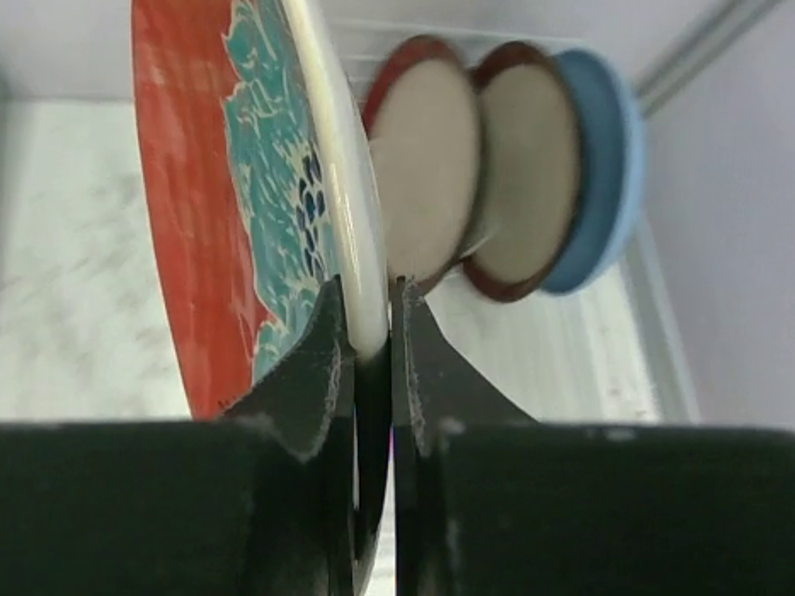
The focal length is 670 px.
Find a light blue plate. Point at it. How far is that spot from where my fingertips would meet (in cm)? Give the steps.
Where the fingertips would meet: at (376, 298), depth ≈ 14.9 cm
Light blue plate: at (613, 128), depth ≈ 46.7 cm
Forward = object depth - fingertip depth = 46.7 - 14.9 = 31.8 cm
Right of the fingertips ≈ 16.3 cm
Down from the fingertips ≈ -7.5 cm
Total distance = √(forward² + right² + down²) = √(31.8² + 16.3² + (-7.5)²) = 36.5 cm
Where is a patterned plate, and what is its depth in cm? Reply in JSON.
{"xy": [239, 75], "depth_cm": 19.8}
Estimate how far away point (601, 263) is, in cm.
47.6
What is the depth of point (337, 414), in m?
0.079
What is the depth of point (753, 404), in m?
0.581
